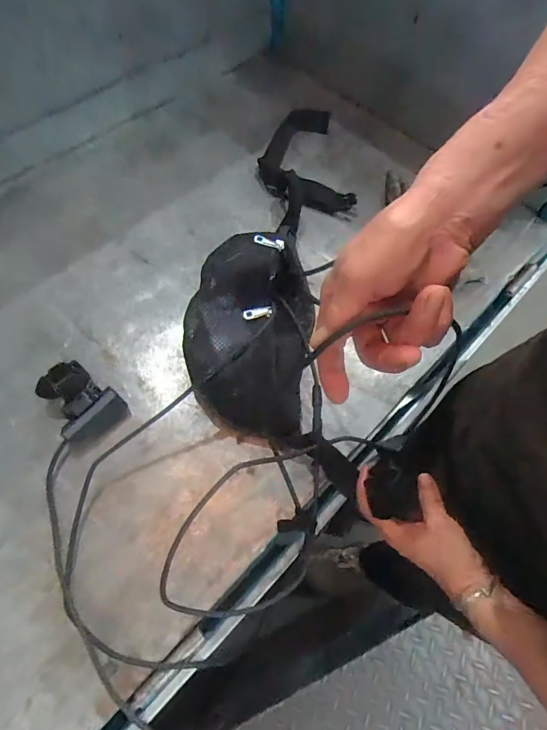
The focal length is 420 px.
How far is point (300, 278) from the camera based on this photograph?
1.598 feet

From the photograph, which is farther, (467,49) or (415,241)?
(467,49)

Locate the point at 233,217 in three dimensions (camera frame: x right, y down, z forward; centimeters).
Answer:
(-5.9, -22.1, 63.1)

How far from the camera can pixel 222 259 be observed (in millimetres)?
531

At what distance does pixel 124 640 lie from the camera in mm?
387

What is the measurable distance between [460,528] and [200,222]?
51.0 cm

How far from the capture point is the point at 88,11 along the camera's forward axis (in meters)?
0.598

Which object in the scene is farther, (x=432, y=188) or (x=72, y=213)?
(x=72, y=213)

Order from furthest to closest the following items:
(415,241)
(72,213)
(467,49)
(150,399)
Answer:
(467,49) > (72,213) > (150,399) > (415,241)

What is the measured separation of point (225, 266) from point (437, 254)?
32.1cm

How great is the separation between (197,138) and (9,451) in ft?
1.810

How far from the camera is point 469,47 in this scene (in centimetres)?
68.7

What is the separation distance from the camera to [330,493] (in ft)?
1.503

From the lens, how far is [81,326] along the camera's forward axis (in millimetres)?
531

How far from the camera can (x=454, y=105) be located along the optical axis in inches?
31.84

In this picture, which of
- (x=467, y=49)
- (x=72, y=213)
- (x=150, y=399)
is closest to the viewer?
(x=150, y=399)

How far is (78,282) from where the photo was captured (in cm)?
55.4

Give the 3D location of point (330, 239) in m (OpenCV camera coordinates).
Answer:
(0.085, -0.185, 0.625)

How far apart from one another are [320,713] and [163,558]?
525 mm

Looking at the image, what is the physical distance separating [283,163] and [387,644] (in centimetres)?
86.2

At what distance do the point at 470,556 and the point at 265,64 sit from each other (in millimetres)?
900

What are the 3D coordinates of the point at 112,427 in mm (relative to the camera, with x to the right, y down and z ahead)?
(-183, 71, 477)

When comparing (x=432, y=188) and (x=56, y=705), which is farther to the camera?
(x=56, y=705)
